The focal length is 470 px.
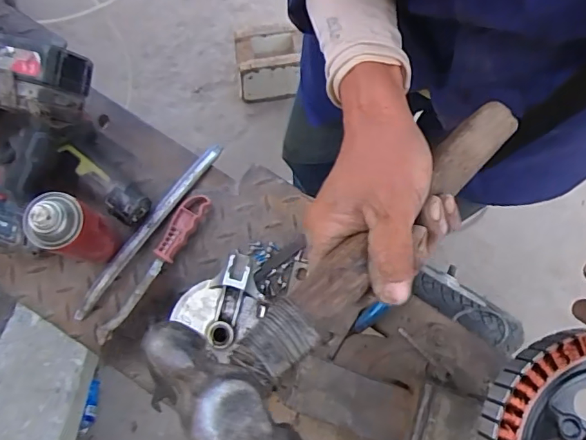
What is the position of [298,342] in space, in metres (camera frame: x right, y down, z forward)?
(0.003, 0.069, 0.265)

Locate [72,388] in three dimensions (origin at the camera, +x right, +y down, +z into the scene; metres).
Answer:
(-0.514, 0.391, 1.063)

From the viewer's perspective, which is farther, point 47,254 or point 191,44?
point 191,44

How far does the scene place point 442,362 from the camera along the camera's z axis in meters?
0.54

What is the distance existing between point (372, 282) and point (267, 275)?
0.33m

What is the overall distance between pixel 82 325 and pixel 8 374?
64.7 cm

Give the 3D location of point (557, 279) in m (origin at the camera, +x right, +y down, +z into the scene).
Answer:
(0.801, 0.181, 1.473)

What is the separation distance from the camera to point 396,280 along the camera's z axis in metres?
0.28

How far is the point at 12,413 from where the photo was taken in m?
1.00

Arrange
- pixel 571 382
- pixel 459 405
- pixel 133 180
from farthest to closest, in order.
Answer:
pixel 133 180 > pixel 459 405 > pixel 571 382

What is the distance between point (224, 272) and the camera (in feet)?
1.78

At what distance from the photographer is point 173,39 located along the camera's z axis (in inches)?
68.53

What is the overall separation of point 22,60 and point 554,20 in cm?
52.0

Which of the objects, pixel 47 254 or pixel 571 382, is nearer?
pixel 571 382

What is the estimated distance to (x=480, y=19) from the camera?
0.32 metres

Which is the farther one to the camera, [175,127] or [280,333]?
[175,127]

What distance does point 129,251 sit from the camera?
59.7 centimetres

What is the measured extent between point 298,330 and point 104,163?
442mm

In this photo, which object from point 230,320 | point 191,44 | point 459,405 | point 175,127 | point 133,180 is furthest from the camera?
point 191,44

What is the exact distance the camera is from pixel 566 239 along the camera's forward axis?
1509mm

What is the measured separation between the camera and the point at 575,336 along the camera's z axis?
0.38m

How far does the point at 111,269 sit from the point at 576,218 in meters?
1.46

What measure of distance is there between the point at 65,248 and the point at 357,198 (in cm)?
32.1
